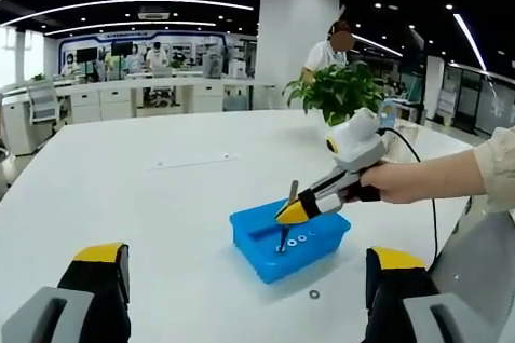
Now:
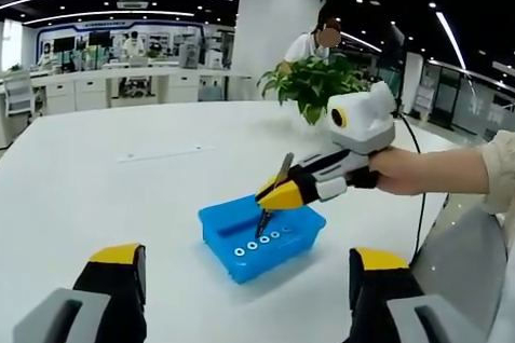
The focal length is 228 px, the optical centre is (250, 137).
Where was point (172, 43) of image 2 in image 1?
[195, 53]
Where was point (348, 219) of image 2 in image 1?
[372, 222]
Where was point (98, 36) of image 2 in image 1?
[121, 46]
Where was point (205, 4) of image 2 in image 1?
[226, 14]
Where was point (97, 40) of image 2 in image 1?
[120, 50]
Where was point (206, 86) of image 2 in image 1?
[231, 96]
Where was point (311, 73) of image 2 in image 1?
[334, 82]
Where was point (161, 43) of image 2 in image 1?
[184, 53]
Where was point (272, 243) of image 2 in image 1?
[299, 246]
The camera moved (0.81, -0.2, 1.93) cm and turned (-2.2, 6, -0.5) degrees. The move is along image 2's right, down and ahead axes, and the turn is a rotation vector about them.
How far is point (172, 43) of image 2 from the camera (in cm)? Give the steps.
In image 1: (195, 53)
Lens distortion: too large to triangulate
Depth by eye: about 496.3 cm
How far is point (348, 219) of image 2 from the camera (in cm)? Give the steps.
In image 1: (372, 222)
Lens distortion: too large to triangulate
Depth by eye: about 41.0 cm
